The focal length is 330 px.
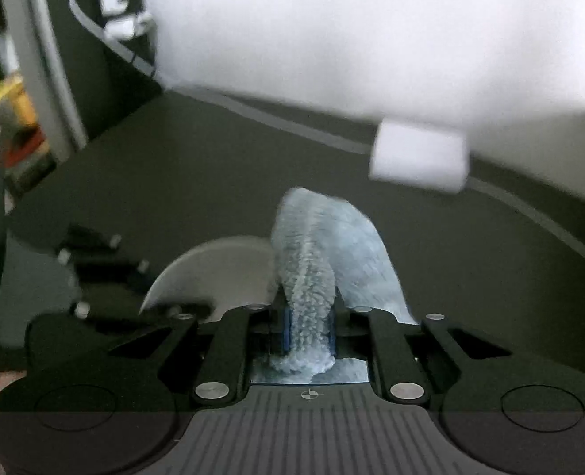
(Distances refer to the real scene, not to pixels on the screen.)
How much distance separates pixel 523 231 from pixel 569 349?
14.3 centimetres

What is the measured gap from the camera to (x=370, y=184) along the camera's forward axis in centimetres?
36.1

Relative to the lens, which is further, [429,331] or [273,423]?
[429,331]

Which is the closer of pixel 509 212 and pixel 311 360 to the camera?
pixel 311 360

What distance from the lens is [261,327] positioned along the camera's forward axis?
4.02 inches

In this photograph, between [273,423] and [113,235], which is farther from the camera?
[113,235]

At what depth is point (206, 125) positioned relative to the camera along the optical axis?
0.520 meters

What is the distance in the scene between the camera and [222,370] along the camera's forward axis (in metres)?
0.070

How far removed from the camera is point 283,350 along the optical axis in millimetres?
105

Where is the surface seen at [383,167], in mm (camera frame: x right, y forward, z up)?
(104, 361, 80)

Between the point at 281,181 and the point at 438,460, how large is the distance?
0.349 m

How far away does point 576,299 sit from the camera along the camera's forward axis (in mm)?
214

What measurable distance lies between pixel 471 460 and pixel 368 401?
0.081 feet

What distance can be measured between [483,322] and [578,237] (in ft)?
0.655

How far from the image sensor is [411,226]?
1.003 feet

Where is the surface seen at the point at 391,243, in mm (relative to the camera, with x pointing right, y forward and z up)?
(89, 288, -5)

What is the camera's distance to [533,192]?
339mm
